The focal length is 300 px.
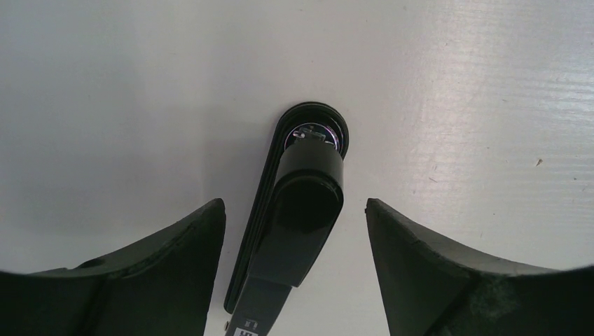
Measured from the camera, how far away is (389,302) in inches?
4.48

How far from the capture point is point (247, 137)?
0.173 meters

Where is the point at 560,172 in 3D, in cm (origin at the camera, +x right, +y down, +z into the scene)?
(15.8, 0.1, 18.1)

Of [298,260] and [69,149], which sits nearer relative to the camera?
[298,260]

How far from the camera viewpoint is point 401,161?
179 millimetres

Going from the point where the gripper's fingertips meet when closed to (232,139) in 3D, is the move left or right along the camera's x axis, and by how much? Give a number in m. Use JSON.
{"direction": "left", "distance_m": 0.036}

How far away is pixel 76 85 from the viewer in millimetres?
161

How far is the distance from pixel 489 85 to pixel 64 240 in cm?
27.7

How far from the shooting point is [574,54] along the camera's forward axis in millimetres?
157

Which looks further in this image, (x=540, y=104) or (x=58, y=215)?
(x=58, y=215)

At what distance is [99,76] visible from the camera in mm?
160

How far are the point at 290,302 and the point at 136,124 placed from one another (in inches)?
6.15

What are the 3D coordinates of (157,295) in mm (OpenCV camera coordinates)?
(-37, 32, 77)

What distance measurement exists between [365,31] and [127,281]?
0.483 ft

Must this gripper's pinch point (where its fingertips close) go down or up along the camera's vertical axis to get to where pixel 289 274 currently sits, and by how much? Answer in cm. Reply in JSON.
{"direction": "down", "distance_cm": 2.9}

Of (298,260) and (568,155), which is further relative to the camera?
(568,155)

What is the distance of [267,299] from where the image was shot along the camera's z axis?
15.3 centimetres

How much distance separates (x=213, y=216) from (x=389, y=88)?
0.367ft

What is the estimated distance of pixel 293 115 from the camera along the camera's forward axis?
0.535 feet

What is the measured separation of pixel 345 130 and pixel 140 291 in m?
0.128

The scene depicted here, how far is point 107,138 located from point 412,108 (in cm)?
17.4

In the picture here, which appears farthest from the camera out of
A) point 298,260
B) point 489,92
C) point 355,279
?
point 355,279

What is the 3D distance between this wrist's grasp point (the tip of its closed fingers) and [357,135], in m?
0.057

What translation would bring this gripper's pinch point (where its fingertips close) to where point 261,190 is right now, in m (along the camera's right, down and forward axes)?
(-0.021, -0.005, 0.032)

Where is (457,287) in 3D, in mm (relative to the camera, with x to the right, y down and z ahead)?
(35, 26, 66)

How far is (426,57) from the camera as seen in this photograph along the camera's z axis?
0.516 feet

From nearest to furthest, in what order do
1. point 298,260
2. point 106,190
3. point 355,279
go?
point 298,260 < point 106,190 < point 355,279
